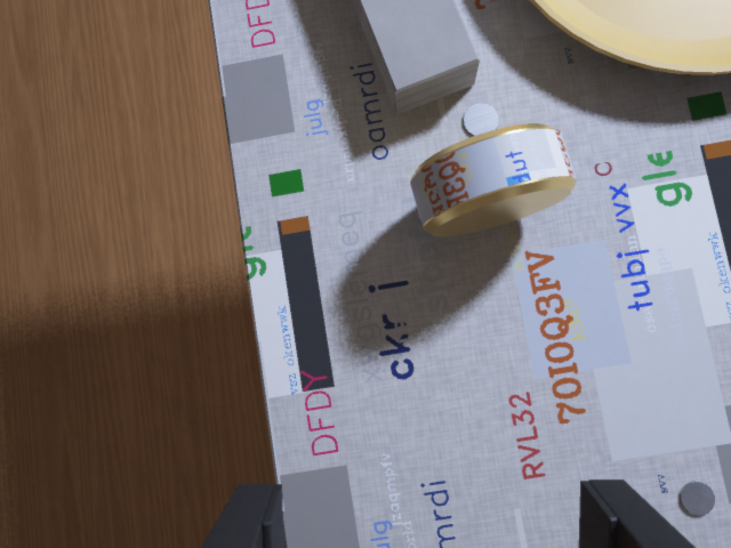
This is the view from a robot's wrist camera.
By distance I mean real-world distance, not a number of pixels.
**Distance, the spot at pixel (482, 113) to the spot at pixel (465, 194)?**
About 107 millimetres.

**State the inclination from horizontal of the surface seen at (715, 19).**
About 0°.

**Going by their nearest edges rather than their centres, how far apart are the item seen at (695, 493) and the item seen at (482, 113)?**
About 234 millimetres.

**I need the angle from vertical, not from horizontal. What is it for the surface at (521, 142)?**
About 73°.

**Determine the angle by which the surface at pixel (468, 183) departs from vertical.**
About 66°.

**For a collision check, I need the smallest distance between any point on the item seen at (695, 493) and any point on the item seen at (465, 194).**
About 176 millimetres.

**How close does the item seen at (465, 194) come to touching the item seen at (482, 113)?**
About 22 millimetres.

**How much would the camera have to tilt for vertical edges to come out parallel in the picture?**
About 82°.

